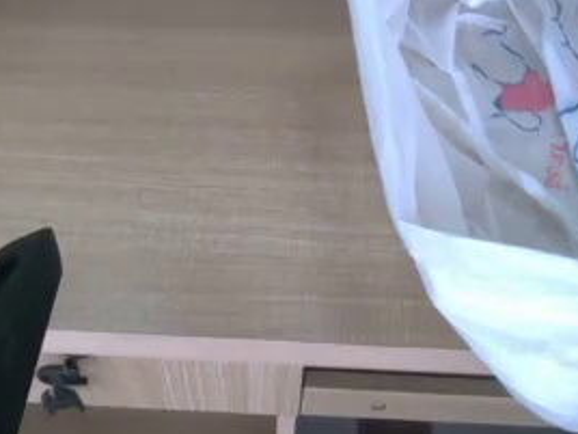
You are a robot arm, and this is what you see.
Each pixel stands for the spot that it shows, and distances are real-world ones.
### Distance from pixel <516, 126> to pixel <374, 115>?
0.180 m

### Say the depth of pixel <516, 126>.
0.497 m

### Compute the depth difference, pixel <100, 9> minus pixel <374, 115>.
0.205 m

### What's nearer the camera in this picture, pixel <367, 305> or pixel <445, 277>?
pixel <445, 277>

### how far away is pixel <421, 307> from the camera in this shot
0.412 m

